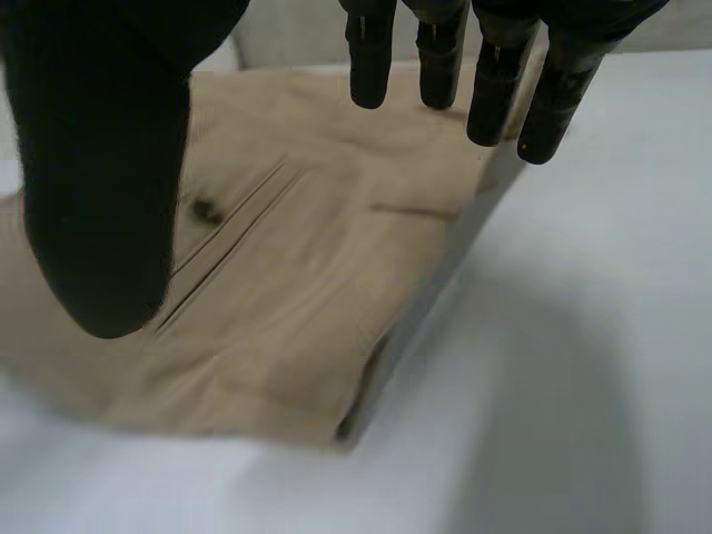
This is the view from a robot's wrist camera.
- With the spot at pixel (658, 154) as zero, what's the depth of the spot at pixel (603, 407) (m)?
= -0.143
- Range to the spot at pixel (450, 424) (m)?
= 0.263
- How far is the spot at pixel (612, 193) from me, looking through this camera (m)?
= 0.367
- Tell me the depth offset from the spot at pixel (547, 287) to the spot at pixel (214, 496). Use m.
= -0.053
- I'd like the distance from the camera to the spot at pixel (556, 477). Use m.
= 0.229
